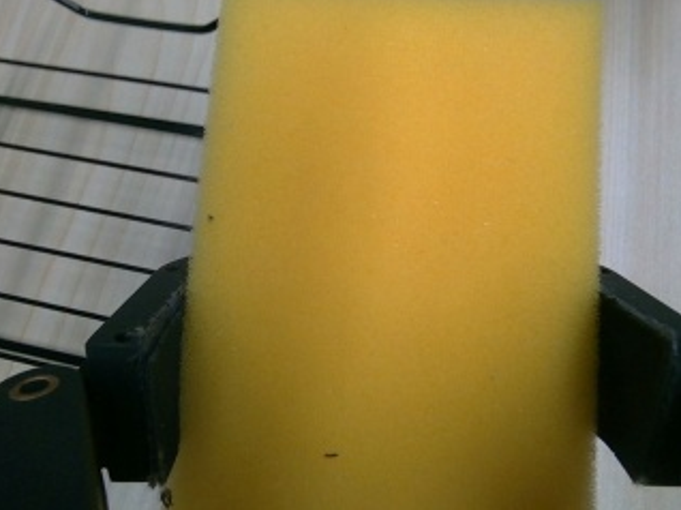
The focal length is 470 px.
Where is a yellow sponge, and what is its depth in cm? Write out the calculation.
Location: (392, 290)
Edge pixels: (195, 249), (595, 256)
Apparent span = √((595 − 195)² + (256 − 249)²) = 400 px
Physical span ≈ 6.6 cm
Depth = focal length × physical span ÷ apparent span = 470 × 6.6 ÷ 400 = 7.8 cm
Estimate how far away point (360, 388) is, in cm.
7.0
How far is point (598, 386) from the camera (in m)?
0.080
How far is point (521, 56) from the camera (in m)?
0.073
